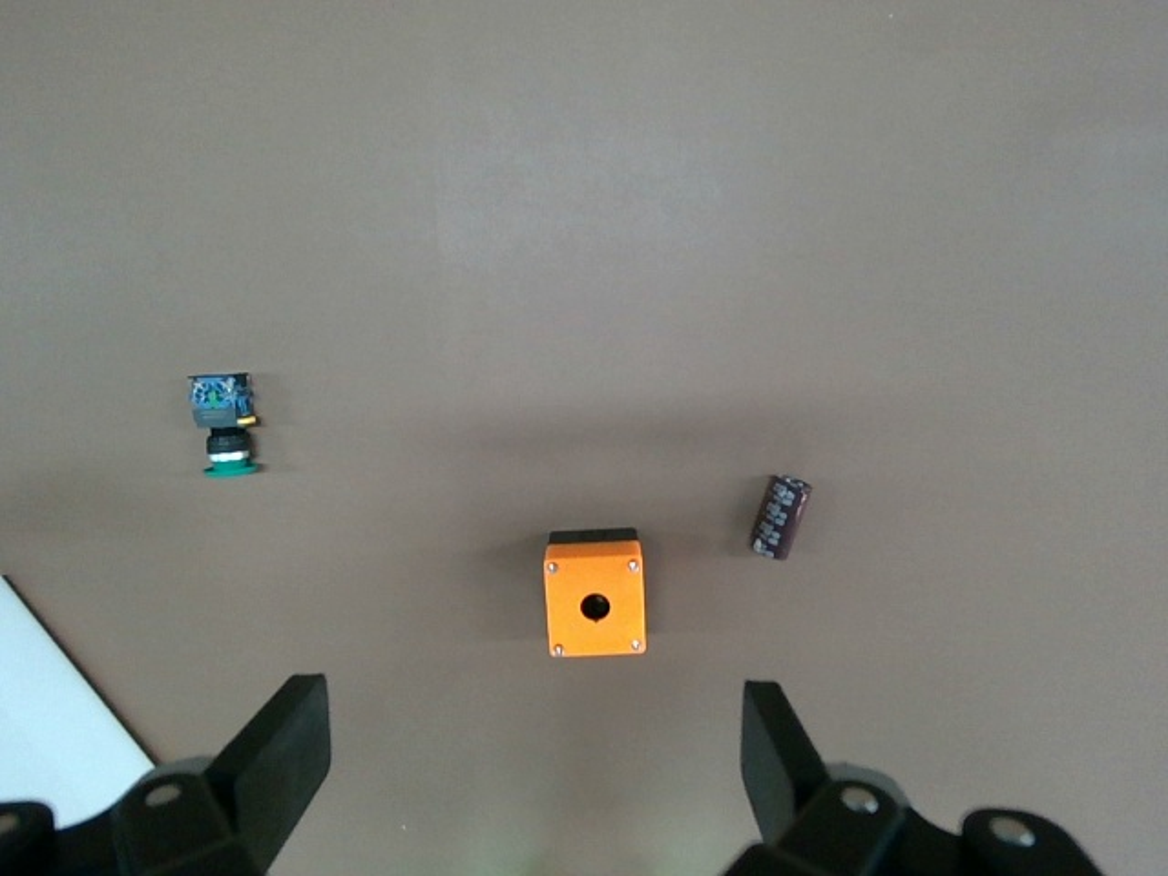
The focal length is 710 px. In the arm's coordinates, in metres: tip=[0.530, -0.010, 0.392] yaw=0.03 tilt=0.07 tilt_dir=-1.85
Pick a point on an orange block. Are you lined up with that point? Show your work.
Orange block: at (594, 566)
Spot straight below the gripper: (580, 426)
Gap right in the picture ≈ 0.011 m
Gap up in the picture ≈ -0.095 m
Picture right, in the arm's axes = (cos(yaw), sin(yaw)) = (cos(0.03), sin(0.03)) = (1.000, 0.030)
Picture up, in the arm's axes = (-sin(yaw), cos(yaw)) = (-0.030, 1.000)
Move = gap right × picture right + gap up × picture up = 0.011 × (1.000, 0.030) + (-0.095) × (-0.030, 1.000) = (0.014, -0.095) m
Goal = tip + move = (0.530, -0.010) + (0.014, -0.095) = (0.544, -0.105) m
Length of the move = √(0.014² + (-0.095)²) = 0.096 m
Lined up (within 0.02 m)? 0.096 ≥ 0.02, so no
